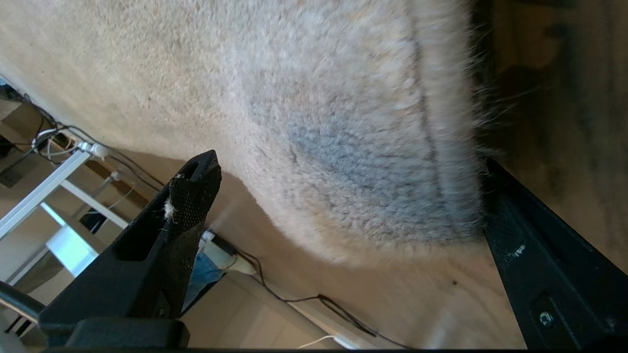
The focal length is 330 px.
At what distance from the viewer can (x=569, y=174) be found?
0.153m

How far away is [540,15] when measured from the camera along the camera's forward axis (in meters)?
0.110

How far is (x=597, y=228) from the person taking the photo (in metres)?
0.168

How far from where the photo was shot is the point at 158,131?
0.442 metres

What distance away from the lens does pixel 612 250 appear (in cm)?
17.4

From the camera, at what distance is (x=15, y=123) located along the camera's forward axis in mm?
1258

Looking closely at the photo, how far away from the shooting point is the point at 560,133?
0.139 meters

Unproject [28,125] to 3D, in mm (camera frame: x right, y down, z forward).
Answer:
(-1203, -216, 1317)

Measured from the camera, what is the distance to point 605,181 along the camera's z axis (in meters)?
0.146

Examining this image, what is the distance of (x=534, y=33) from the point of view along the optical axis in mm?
114

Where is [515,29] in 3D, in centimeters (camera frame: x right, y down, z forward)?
(7.3, -5.4, 11.7)
